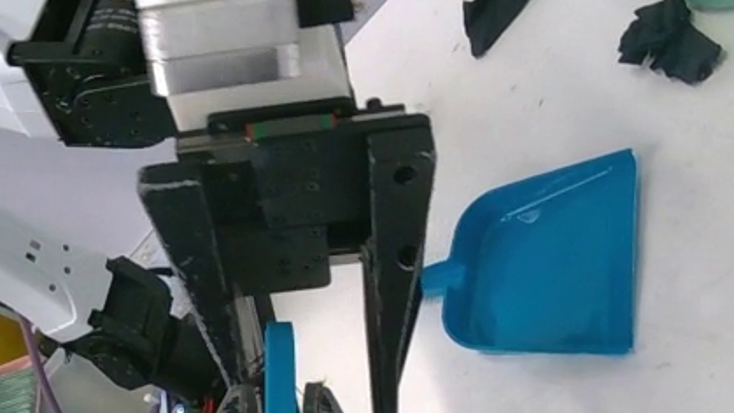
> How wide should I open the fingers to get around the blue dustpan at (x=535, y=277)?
11.5 cm
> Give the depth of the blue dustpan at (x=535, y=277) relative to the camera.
45.7 cm
